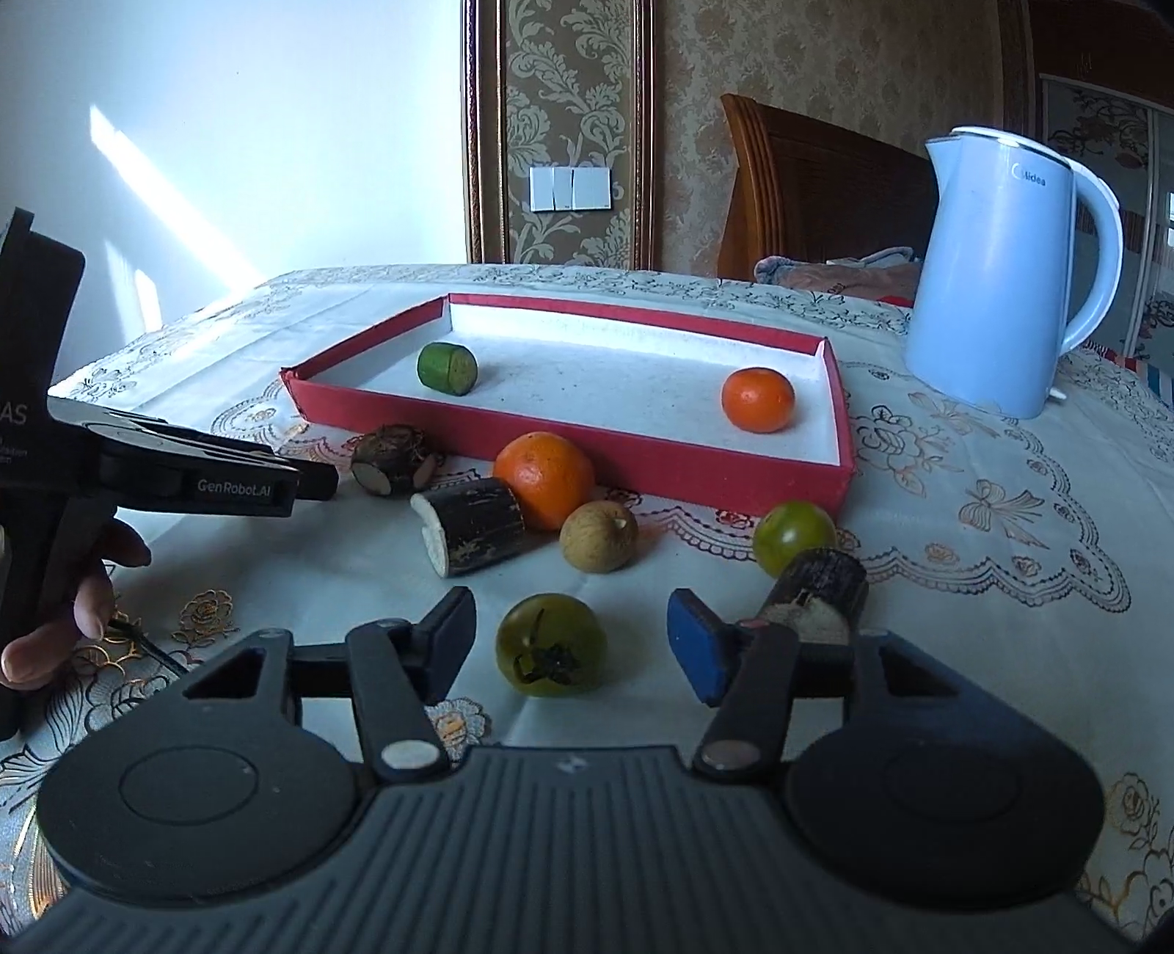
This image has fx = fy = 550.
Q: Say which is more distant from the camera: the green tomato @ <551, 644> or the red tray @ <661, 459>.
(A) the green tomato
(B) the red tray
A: B
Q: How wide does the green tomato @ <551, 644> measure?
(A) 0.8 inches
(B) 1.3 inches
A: B
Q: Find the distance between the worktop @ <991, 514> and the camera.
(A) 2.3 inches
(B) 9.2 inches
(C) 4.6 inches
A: B
